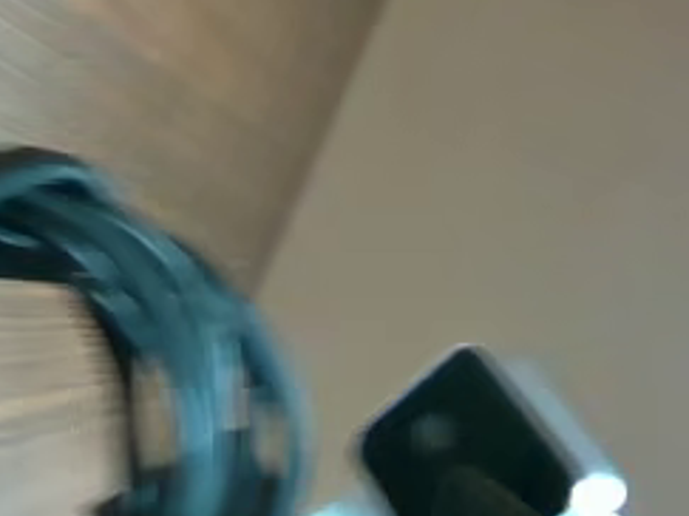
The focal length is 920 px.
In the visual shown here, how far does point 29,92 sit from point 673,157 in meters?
0.667

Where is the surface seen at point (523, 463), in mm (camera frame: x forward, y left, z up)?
(211, -36, -43)

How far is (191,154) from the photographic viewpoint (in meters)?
0.643

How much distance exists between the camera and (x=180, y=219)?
2.206ft

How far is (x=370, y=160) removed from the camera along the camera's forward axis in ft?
3.170

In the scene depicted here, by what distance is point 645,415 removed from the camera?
918 mm

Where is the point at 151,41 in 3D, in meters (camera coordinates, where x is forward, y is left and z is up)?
(0.517, 0.112, 0.126)

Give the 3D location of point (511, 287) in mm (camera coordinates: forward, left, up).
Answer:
(938, -154, -26)

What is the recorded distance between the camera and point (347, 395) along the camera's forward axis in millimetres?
964

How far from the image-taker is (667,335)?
91.5cm

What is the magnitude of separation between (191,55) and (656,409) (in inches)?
22.41

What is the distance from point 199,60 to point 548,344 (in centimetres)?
48.9

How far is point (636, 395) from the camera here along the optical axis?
0.919 metres

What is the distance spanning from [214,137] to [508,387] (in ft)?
1.596

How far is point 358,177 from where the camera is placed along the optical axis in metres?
0.967

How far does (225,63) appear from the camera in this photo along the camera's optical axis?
63.0 cm

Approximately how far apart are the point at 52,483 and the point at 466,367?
519 mm

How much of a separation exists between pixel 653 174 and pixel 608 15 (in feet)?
0.517
